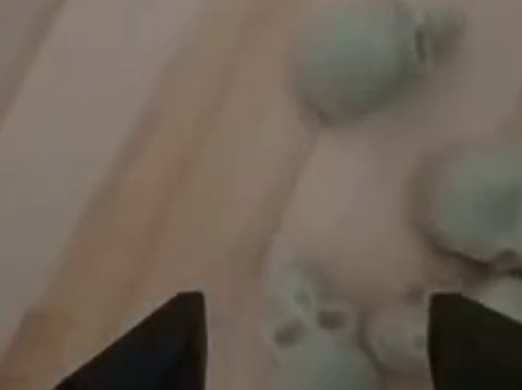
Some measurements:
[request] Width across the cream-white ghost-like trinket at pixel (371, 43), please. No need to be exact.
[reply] The cream-white ghost-like trinket at pixel (371, 43): about 20mm.
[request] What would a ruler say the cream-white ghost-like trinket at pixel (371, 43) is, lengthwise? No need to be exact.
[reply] My estimate is 36mm.
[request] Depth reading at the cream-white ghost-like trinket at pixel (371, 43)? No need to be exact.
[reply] Maybe 133mm.
